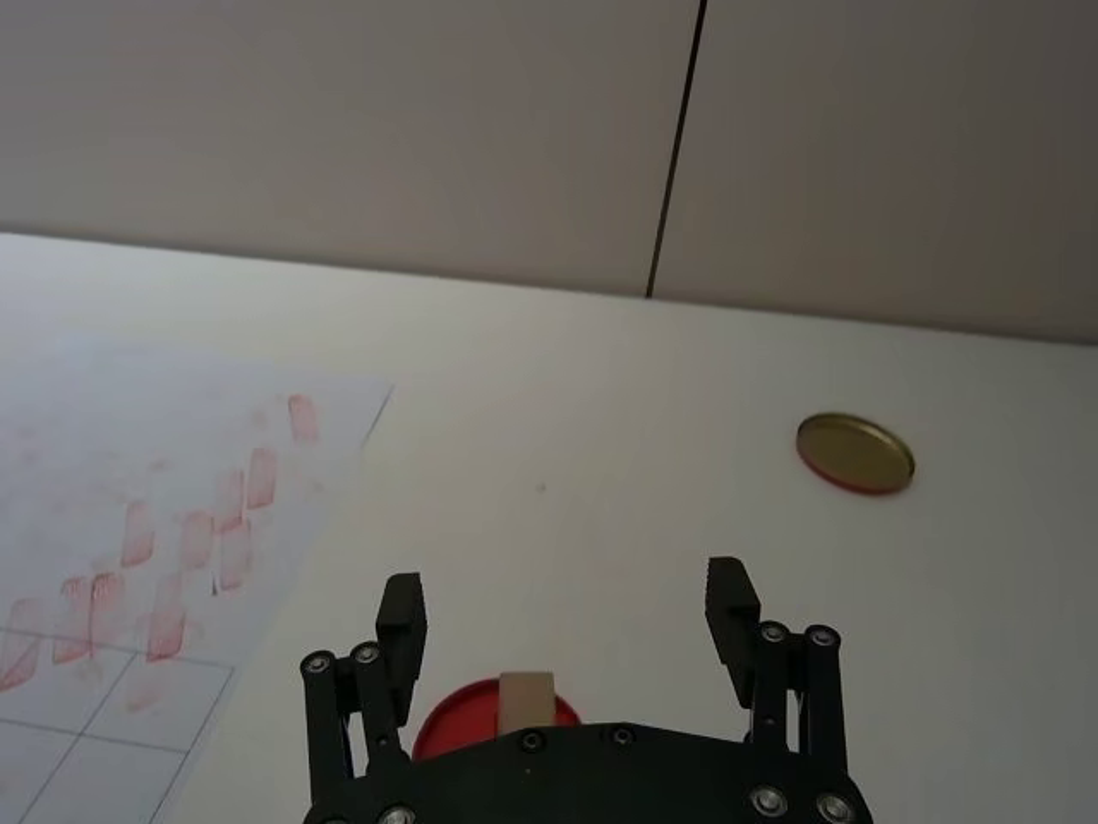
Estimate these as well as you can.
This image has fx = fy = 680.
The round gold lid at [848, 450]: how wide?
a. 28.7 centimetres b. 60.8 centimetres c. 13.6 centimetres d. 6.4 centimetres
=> d
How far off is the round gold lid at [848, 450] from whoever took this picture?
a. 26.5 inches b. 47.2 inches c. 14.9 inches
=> c
